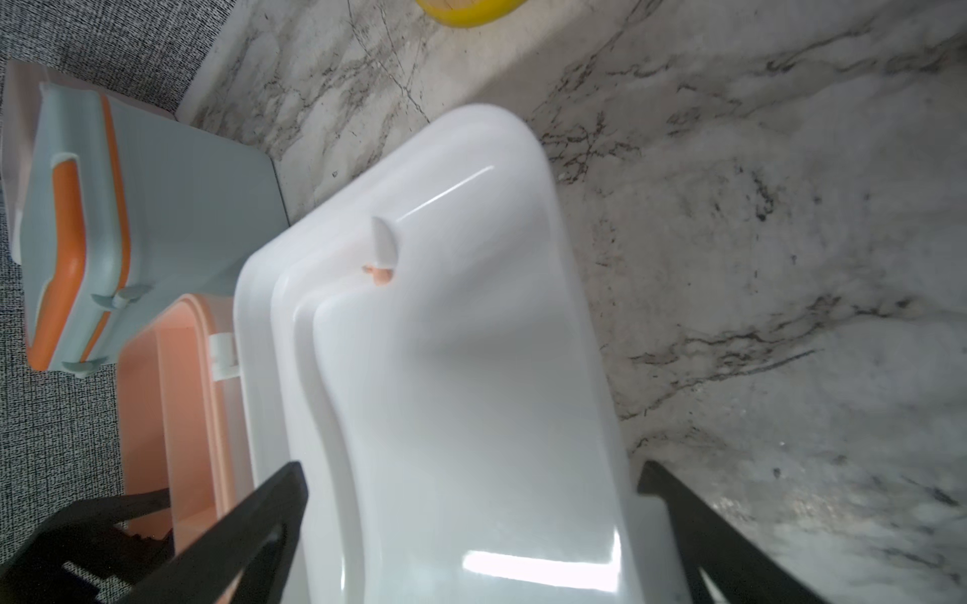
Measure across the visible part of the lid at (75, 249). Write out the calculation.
True span: about 22.3 cm
Edges: (71, 370), (81, 90)
Span in the image = sqrt((81 - 71)^2 + (370 - 90)^2) = 280 px
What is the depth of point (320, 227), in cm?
13.5
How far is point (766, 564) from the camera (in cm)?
6.4
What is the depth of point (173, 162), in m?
0.280
